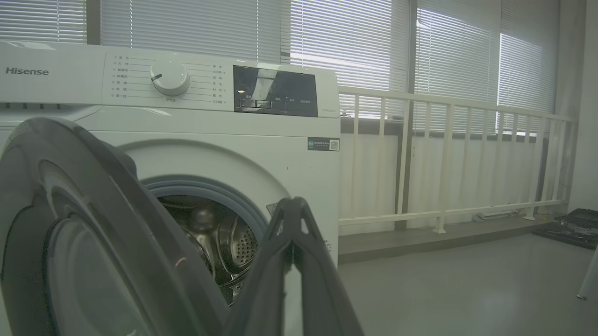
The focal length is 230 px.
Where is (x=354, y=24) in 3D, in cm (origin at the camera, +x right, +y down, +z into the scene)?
(32.1, -80.9, 132.1)

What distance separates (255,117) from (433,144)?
1.447 m

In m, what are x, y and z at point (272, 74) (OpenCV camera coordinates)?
(-0.047, -0.156, 0.404)

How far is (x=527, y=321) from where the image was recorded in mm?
831

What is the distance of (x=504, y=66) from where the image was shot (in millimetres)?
1670

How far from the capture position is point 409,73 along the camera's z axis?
144.4 cm

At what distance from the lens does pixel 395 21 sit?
139.1 centimetres

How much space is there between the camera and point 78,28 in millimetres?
968

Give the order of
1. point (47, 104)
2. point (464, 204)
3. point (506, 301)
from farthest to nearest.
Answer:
point (464, 204), point (506, 301), point (47, 104)

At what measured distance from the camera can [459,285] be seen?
1080mm

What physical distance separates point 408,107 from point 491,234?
1084 mm

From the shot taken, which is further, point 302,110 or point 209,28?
point 209,28

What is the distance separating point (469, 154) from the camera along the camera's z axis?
1569mm

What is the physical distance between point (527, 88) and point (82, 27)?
2870 mm

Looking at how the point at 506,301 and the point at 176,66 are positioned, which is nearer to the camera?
the point at 176,66

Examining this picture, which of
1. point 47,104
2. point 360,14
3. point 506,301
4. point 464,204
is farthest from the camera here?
point 464,204

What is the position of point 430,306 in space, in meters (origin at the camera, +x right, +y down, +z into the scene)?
(0.542, 0.588, 0.938)

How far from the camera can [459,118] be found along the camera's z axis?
1.502 metres

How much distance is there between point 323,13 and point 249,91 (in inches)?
45.18

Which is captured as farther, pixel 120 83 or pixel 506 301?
pixel 506 301

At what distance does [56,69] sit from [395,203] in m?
1.620

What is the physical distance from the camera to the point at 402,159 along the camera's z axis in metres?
1.467

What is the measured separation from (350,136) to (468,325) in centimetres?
98.0
